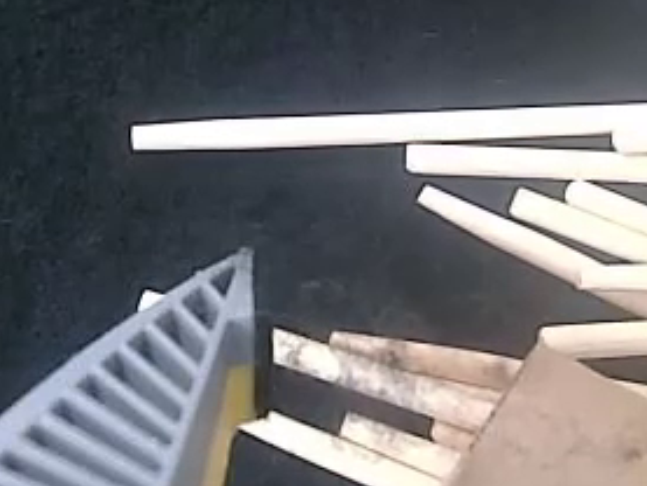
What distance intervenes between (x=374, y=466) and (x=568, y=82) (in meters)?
0.081

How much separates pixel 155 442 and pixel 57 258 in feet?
0.322

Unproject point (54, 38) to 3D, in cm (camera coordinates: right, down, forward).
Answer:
(-5.1, -3.9, 20.3)

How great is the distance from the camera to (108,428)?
10.3 cm

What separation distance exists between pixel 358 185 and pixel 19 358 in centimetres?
6.7

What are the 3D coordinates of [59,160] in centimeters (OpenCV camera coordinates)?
(-4.9, -1.5, 19.8)

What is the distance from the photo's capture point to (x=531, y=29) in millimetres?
206

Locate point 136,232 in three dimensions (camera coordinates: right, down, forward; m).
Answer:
(-0.034, -0.002, 0.195)

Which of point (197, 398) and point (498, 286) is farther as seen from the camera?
point (498, 286)

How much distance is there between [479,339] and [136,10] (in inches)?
3.55

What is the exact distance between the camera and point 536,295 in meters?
0.194

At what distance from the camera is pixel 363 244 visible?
195mm

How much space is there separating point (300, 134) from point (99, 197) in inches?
1.51

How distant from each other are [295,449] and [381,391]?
0.017 m

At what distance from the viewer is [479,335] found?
19.2 cm

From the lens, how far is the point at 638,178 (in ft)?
0.652

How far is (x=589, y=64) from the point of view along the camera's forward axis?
205 mm

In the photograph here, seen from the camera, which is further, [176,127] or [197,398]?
[176,127]

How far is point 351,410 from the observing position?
18.9 centimetres

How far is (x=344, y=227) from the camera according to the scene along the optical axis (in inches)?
7.71
